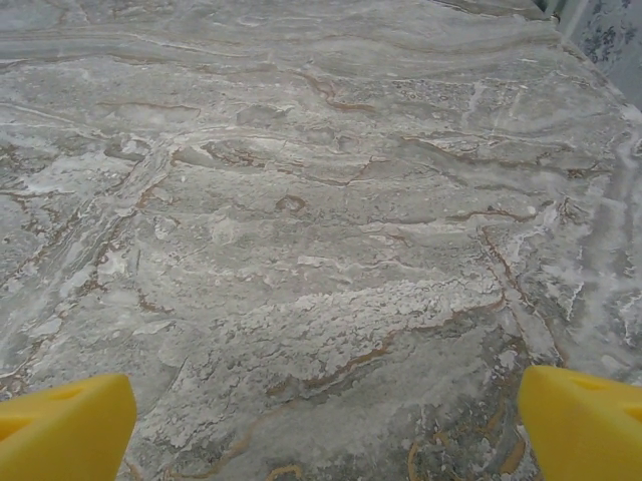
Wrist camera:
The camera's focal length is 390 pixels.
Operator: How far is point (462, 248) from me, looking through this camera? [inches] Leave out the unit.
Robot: 7.3
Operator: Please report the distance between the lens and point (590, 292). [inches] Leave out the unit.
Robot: 6.8
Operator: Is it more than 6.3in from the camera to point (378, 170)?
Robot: yes
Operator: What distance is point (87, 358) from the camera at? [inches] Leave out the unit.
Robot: 5.9
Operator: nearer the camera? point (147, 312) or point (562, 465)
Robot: point (562, 465)
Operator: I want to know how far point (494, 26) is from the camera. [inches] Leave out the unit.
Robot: 12.8
